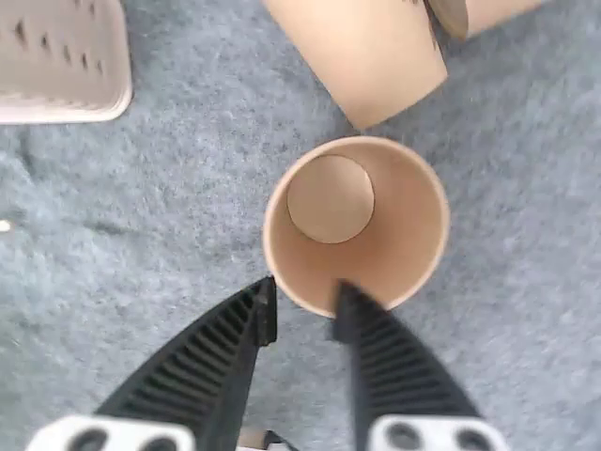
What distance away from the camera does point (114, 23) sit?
0.749ft

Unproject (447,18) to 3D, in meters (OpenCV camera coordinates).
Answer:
(0.073, -0.109, 0.224)

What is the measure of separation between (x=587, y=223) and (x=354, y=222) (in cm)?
14.7

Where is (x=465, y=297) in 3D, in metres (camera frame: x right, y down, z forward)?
(0.100, 0.046, 0.274)

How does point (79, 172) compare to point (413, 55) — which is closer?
point (413, 55)

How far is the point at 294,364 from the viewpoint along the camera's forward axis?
27.9 cm

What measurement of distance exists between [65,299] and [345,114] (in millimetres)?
207

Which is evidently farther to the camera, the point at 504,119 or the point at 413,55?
the point at 504,119

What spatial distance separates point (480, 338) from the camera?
0.915 feet

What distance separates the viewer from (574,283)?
27.4cm

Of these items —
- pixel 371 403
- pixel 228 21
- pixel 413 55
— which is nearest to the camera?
pixel 371 403

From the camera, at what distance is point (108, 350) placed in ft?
0.897

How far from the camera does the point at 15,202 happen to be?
0.844ft

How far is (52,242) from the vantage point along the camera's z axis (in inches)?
10.30

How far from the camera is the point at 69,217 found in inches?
10.21

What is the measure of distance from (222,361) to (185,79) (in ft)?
0.648

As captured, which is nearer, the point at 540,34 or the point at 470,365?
the point at 540,34

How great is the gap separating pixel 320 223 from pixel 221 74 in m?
0.105

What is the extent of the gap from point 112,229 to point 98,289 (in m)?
0.040

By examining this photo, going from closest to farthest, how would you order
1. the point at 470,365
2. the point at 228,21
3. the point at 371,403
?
the point at 371,403
the point at 228,21
the point at 470,365

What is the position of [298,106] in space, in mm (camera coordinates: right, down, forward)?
(-7, -71, 250)

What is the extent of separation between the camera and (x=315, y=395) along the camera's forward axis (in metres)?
0.284

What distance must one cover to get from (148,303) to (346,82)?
0.590 feet
